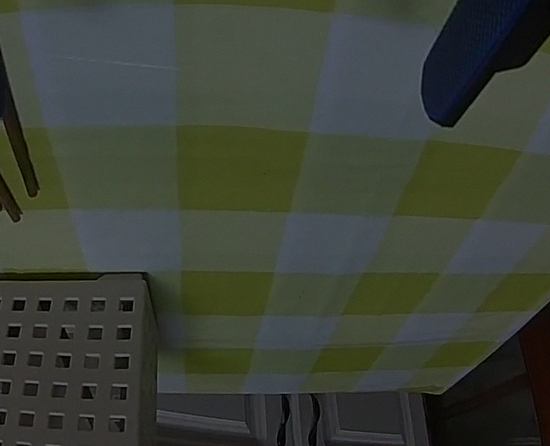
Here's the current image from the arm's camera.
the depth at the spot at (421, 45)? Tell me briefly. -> Estimated at 19cm.
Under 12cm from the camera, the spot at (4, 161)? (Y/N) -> N
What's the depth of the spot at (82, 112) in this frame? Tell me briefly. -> Estimated at 20cm.
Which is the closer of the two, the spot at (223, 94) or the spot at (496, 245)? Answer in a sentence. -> The spot at (223, 94) is in front.
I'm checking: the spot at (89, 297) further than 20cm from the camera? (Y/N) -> Y
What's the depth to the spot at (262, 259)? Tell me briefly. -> Close to 30cm.
